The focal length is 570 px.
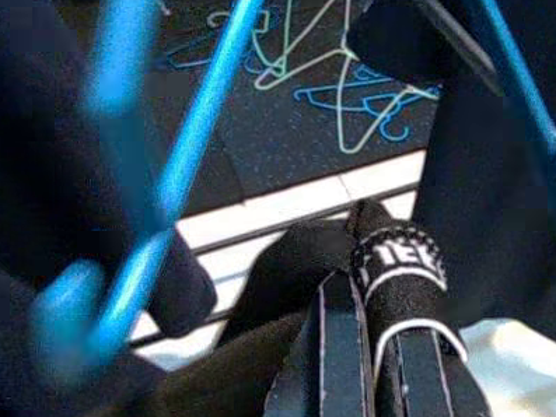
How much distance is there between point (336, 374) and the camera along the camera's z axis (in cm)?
7.5

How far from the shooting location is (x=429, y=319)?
3.37 inches

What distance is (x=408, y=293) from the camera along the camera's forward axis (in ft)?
0.299

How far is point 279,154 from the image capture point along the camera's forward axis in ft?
3.728

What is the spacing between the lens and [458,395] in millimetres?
75

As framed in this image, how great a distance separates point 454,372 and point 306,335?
0.072 ft

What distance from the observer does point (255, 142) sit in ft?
3.789

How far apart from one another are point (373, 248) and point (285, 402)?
4.1 cm

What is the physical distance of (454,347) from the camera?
3.23 inches

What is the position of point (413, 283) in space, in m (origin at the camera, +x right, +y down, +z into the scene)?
(0.023, 0.012, 0.094)

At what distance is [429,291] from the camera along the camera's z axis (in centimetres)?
9.2

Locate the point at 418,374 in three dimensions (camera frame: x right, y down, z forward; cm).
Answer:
(1.9, 2.2, 7.6)

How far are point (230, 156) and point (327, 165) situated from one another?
19.0 centimetres

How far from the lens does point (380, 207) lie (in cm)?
12.3

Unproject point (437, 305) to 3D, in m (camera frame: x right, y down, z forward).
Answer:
(0.025, 0.016, 0.089)

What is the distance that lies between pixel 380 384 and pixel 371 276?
0.024 metres
